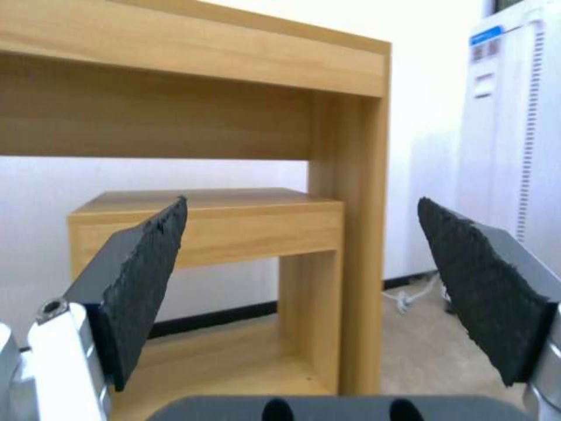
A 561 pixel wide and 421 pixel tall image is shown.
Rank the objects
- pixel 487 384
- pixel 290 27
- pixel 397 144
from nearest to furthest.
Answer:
pixel 290 27, pixel 487 384, pixel 397 144

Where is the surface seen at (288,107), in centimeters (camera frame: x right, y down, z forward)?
(2.3, -24.1, 89.5)

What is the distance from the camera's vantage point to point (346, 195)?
2.565 ft

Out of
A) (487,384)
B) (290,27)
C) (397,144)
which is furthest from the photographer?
(397,144)

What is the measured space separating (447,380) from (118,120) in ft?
4.177

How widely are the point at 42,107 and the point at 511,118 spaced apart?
1.527 meters

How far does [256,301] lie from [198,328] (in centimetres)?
25.8

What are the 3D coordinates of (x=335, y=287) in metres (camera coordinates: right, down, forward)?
(0.137, 0.147, 0.716)

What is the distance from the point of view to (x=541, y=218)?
3.850 ft

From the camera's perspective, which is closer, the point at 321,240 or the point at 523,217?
the point at 321,240

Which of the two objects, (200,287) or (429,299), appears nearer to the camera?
(200,287)

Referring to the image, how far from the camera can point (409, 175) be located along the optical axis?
1672 mm

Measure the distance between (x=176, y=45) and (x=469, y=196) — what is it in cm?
127.2

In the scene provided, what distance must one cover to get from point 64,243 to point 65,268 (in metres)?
0.072

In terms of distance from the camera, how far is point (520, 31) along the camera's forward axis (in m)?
1.072

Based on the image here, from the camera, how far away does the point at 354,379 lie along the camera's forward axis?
777mm

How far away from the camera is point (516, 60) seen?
3.560 ft

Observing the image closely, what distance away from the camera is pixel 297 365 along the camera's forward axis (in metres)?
0.880

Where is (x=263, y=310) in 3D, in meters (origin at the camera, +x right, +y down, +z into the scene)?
(-0.078, 0.338, 1.278)

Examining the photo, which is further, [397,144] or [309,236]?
[397,144]

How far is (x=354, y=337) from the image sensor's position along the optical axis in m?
0.771

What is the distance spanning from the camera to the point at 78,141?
714mm

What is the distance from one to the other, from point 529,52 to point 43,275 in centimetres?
189.9
